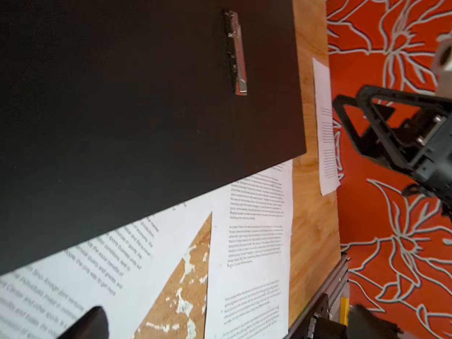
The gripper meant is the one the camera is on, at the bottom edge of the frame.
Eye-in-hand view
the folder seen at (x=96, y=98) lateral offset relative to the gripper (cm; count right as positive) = -10
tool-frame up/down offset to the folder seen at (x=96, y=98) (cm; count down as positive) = -5
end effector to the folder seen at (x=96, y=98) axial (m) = 0.13
